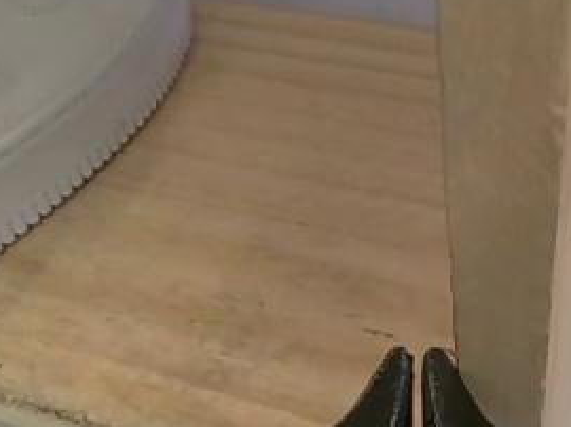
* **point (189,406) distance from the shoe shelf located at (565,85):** 14.3 centimeters
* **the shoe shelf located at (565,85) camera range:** 9.5 centimeters
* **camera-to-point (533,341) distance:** 12.0 centimeters
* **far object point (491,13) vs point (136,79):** point (136,79)
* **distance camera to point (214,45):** 36.0 centimeters
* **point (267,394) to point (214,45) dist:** 19.1 centimeters
